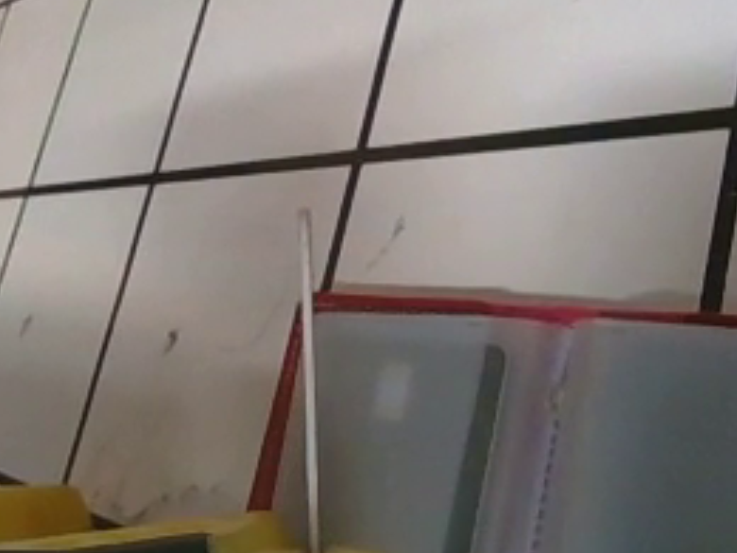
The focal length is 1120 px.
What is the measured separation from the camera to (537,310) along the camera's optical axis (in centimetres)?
20.3

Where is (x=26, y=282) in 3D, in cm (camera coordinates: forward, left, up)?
(39.0, 12.1, -0.2)

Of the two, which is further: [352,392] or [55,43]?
[55,43]

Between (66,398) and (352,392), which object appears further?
(66,398)

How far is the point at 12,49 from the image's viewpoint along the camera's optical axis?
483mm

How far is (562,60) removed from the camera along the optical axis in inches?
8.65

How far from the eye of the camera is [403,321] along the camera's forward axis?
22.6cm

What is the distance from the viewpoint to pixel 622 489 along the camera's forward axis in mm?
174

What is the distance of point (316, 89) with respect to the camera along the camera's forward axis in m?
0.28

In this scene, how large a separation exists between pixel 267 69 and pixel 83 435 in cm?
11.8

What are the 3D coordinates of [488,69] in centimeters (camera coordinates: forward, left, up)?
(23.6, -2.5, 4.4)

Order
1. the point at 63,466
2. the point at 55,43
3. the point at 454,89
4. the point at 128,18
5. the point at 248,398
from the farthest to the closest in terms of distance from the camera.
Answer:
the point at 55,43 → the point at 128,18 → the point at 63,466 → the point at 248,398 → the point at 454,89

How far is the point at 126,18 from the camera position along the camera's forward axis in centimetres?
39.6

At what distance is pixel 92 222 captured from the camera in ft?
1.19

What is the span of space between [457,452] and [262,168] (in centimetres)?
11.6

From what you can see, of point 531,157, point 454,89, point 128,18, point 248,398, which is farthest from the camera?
point 128,18

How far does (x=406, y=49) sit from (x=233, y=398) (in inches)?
3.65

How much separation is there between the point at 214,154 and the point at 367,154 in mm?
71

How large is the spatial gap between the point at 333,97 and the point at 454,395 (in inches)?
3.93

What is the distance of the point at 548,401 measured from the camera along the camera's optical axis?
0.19 m

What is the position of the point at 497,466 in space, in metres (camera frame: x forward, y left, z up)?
(0.196, -0.022, -0.032)

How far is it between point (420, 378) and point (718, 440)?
0.07 m
